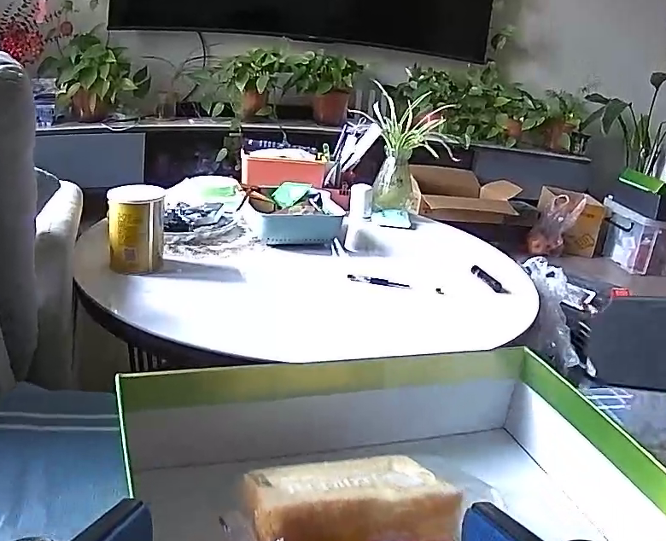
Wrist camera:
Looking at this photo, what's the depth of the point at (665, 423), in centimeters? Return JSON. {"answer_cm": 37.4}
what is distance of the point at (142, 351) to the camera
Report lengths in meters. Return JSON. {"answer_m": 0.782}
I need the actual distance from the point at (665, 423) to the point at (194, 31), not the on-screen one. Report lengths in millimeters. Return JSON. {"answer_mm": 2343}
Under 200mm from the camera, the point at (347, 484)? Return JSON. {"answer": false}
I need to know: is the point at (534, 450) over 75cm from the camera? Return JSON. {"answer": false}
